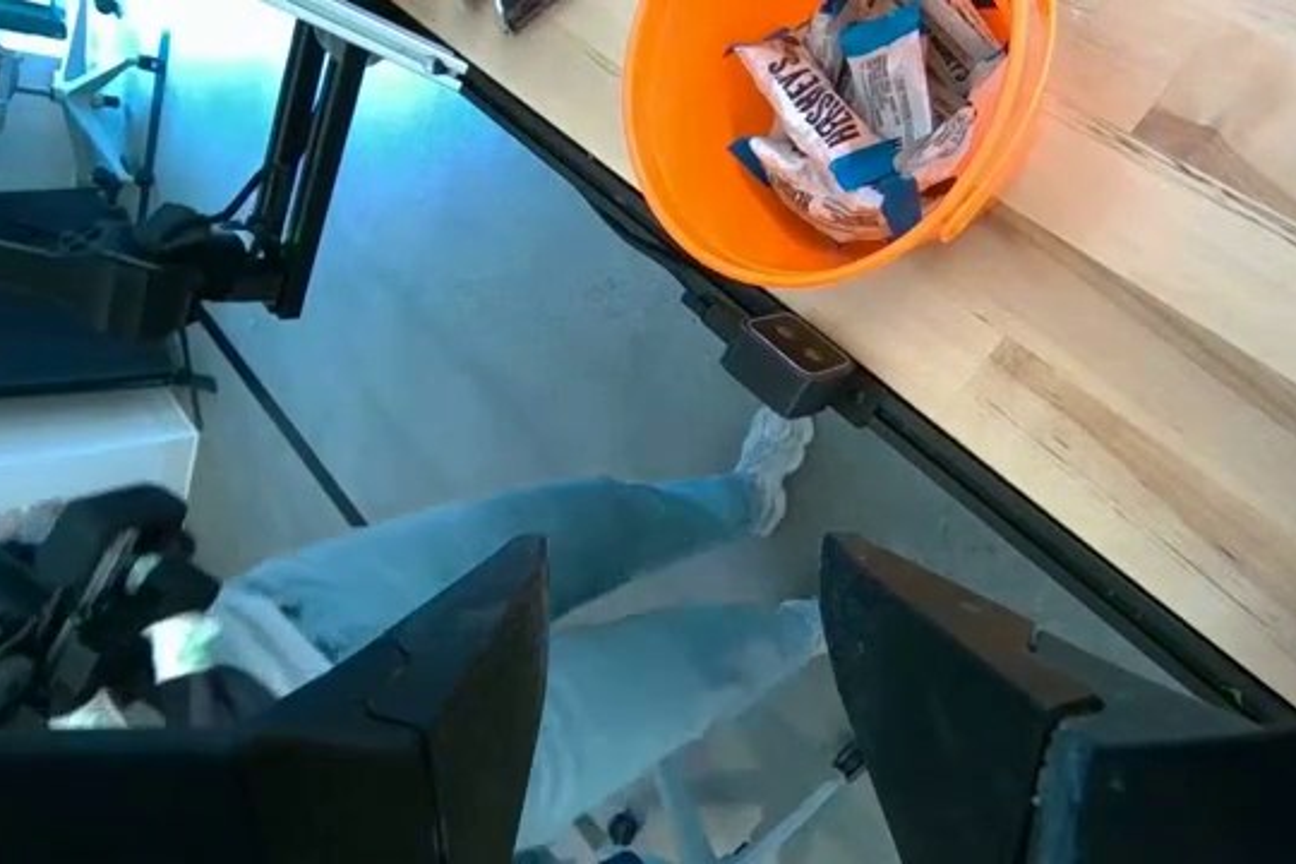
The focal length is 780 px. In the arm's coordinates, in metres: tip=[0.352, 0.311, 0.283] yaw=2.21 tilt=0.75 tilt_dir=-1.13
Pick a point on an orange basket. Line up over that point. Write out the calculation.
Orange basket: pixel (694, 106)
Going straight down, the gripper lands at: (1121, 365)
Error right in the image ≈ -0.154 m
Error up in the image ≈ 0.103 m
Image right, in the arm's axes = (cos(yaw), sin(yaw)) = (cos(2.21), sin(2.21)) = (-0.597, 0.803)
Image up, in the arm's axes = (-sin(yaw), cos(yaw)) = (-0.803, -0.597)
Move = error right × image right + error up × image up = -0.154 × (-0.597, 0.803) + 0.103 × (-0.803, -0.597) = (0.009, -0.185) m
Target = tip + move = (0.352, 0.311) + (0.009, -0.185) = (0.361, 0.126) m
Length of the move = √(0.009² + (-0.185)²) = 0.185 m
Lined up before moving (within 0.02 m)? 0.185 ≥ 0.02, so no
